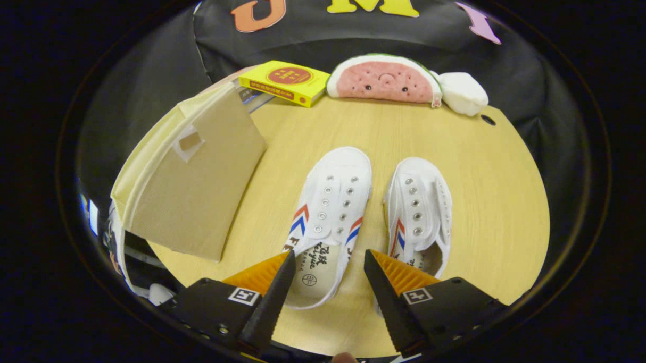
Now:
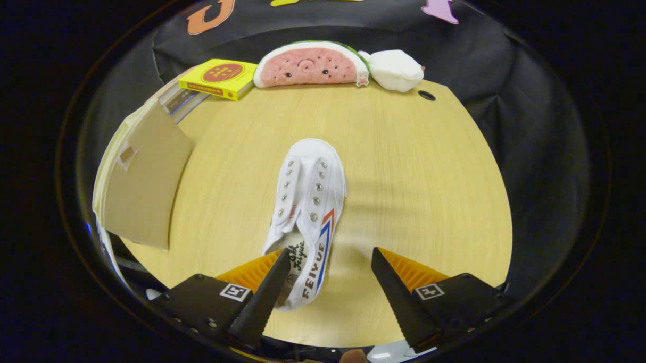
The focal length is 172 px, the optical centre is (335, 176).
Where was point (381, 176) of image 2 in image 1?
[472, 197]
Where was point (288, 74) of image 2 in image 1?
[367, 86]
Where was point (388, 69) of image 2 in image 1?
[460, 92]
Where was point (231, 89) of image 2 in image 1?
[304, 94]
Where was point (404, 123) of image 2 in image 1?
[479, 147]
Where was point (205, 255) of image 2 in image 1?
hidden
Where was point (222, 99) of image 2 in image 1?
[290, 104]
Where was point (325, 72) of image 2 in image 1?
[404, 89]
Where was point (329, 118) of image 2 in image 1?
[418, 138]
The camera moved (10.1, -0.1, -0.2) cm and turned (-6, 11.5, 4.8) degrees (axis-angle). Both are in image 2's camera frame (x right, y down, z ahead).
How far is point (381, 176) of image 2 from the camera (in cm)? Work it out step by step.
Same point in image 1: (472, 197)
Lens distortion: too large to triangulate
Depth: about 23.6 cm
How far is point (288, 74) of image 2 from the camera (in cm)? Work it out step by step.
Same point in image 1: (367, 86)
Lens distortion: too large to triangulate
Depth: about 33.5 cm
